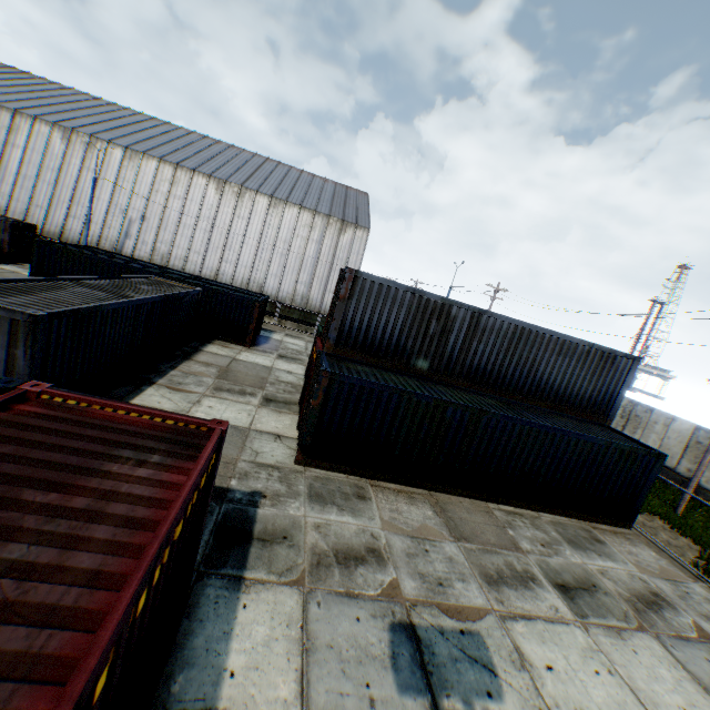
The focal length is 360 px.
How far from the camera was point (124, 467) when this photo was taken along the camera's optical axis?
3.82 metres

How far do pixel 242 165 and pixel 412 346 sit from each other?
3515 cm

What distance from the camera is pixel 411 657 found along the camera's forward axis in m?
5.79

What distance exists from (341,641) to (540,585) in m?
5.45

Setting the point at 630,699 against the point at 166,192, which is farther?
the point at 166,192

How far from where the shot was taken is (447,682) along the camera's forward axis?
18.2 ft

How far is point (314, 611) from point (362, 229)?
113 ft

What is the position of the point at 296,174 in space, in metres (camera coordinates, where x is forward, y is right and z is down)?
(42.00, -6.89, -21.33)

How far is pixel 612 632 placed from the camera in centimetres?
762

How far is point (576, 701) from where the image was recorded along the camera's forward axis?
19.3ft

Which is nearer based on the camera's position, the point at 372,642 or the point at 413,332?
the point at 372,642

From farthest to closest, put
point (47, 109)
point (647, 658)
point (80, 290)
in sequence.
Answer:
point (47, 109)
point (80, 290)
point (647, 658)

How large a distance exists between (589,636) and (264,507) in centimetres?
737

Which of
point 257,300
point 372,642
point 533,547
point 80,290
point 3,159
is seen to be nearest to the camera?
point 372,642

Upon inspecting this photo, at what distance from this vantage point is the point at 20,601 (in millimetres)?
2299

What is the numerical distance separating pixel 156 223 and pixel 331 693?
36.5 metres

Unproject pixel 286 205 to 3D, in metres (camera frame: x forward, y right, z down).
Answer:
(34.41, -6.61, -14.46)

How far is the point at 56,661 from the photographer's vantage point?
2.07 m

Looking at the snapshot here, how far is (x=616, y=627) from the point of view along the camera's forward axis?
7809 mm

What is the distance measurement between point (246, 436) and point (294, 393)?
530cm

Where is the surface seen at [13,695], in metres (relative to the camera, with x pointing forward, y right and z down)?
(1.87, -1.79, 1.79)

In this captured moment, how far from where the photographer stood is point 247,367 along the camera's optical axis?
59.5ft

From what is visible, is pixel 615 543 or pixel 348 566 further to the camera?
pixel 615 543
